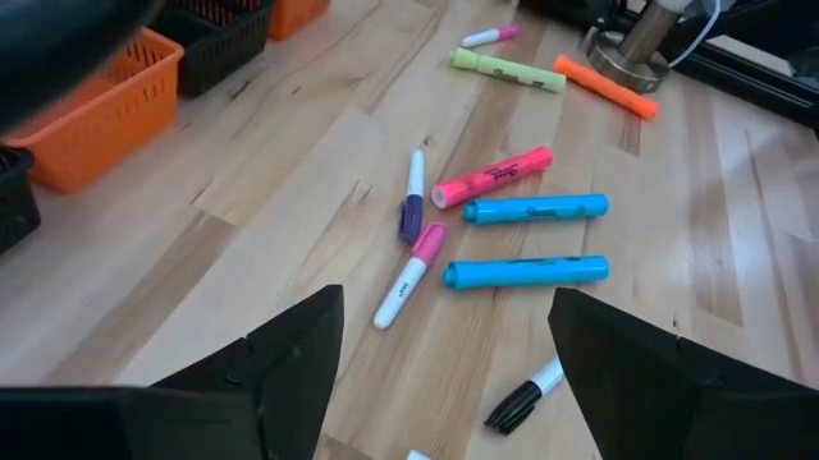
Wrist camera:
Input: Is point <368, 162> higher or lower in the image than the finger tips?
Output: higher
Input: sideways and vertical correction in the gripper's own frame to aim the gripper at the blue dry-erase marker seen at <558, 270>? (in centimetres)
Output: right by 9 cm, then down by 6 cm
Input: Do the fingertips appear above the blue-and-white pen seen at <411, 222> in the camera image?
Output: no
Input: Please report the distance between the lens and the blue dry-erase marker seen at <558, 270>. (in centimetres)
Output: approximately 28 cm
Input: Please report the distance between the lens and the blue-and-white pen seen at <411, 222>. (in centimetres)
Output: approximately 28 cm
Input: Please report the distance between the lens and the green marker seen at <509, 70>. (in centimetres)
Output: approximately 42 cm
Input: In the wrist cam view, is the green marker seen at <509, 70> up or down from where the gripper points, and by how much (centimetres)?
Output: up by 7 cm
